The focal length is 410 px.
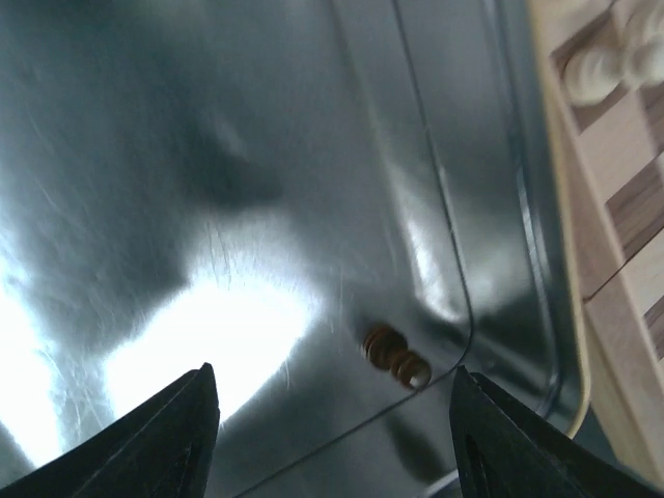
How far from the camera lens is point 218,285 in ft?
0.42

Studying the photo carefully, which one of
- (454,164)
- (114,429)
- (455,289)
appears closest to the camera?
(114,429)

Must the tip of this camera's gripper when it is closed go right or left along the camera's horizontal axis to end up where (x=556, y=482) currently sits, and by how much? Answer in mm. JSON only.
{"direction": "right", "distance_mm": 28}

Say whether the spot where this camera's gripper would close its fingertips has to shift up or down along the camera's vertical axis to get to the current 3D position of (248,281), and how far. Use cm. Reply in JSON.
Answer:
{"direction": "up", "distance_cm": 2.3}

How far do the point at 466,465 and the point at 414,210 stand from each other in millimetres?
86

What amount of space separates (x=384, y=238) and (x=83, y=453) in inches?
4.27

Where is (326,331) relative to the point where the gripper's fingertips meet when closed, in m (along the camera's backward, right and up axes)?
(-0.048, -0.003, 0.005)

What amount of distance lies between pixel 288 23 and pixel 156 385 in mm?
118

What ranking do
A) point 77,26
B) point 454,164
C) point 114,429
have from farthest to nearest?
point 454,164 > point 77,26 > point 114,429

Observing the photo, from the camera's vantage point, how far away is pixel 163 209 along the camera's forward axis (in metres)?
0.12

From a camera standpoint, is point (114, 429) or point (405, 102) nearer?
point (114, 429)

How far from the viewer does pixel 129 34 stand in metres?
0.11

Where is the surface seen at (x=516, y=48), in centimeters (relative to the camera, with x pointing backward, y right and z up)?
(-9.5, 4.3, 4.8)

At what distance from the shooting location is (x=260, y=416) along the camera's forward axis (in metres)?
0.14

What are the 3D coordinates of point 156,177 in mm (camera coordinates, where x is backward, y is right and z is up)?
(-116, -51, 21)

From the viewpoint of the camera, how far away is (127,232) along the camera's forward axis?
0.12 m

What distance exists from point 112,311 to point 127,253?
0.059 ft

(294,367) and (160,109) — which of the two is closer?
(160,109)

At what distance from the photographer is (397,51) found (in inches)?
5.17

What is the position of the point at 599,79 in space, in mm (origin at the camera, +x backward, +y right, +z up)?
(-125, 82, 53)

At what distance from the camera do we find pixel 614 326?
0.545 feet

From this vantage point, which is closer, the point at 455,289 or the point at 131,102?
the point at 131,102

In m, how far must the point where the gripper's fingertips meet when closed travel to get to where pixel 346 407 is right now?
0.06

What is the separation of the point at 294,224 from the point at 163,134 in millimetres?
46

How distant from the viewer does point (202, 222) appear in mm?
123

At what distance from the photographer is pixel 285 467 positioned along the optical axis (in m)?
0.15

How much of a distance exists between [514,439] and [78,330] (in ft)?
0.38
